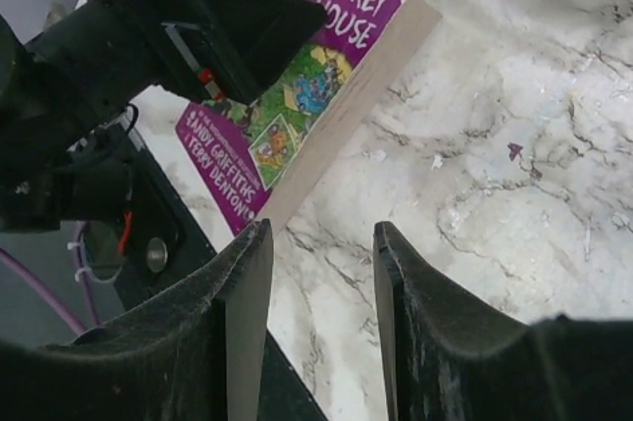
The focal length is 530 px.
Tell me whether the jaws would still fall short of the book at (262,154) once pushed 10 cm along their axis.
yes
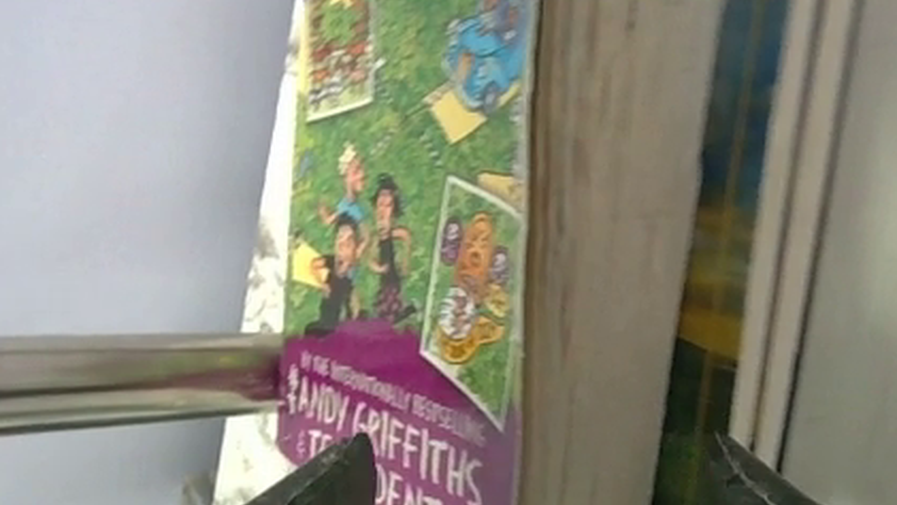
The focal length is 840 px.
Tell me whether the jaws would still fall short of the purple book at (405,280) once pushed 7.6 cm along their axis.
no
